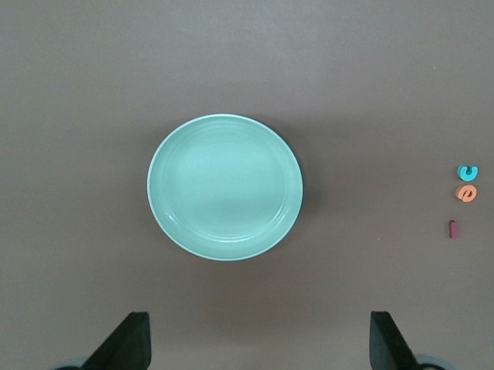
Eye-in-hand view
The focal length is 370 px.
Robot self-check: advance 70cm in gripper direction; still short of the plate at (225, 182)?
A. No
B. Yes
A
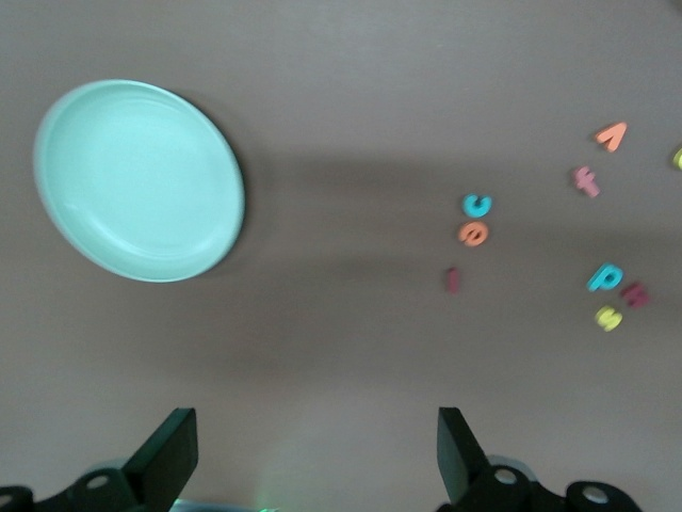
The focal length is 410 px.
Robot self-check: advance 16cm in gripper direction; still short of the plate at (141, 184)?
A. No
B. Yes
B
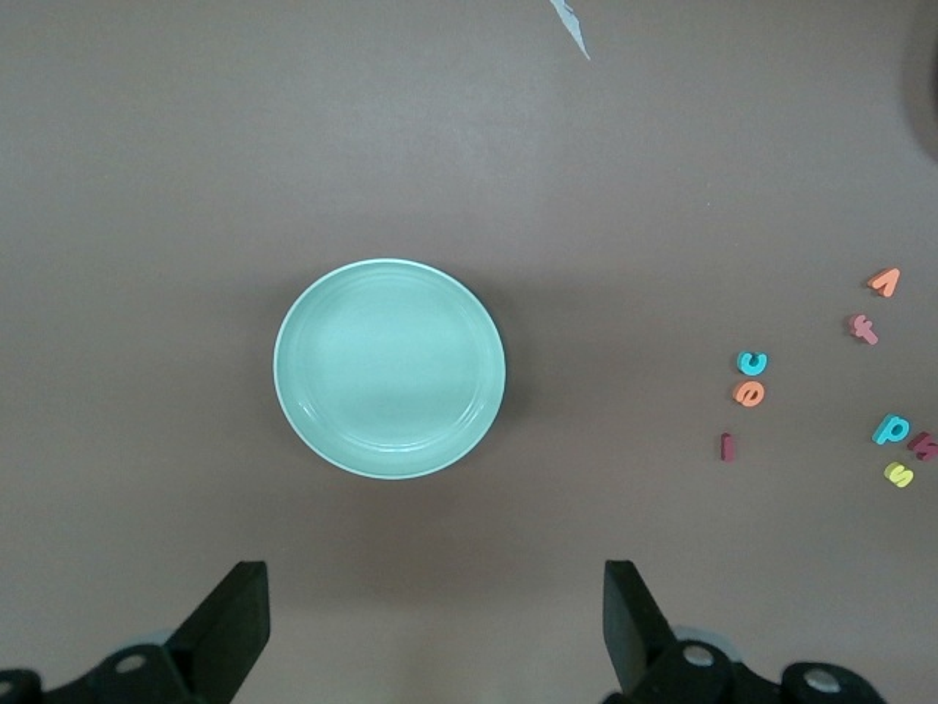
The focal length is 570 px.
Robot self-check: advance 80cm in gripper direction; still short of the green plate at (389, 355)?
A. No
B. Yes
A
